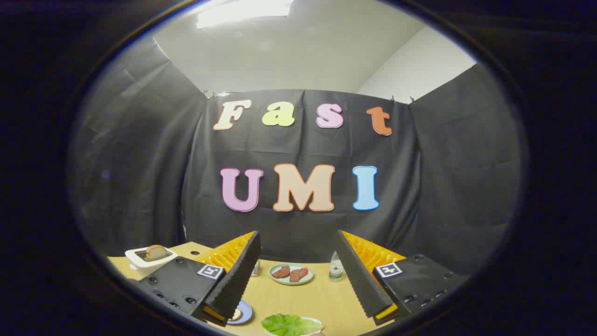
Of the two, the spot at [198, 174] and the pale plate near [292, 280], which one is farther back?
spot at [198, 174]
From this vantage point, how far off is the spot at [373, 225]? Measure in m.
0.818
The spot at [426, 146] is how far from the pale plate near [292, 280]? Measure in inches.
50.2
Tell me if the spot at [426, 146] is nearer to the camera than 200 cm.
yes
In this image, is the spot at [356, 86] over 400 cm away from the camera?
no
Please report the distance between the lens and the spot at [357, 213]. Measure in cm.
85.2
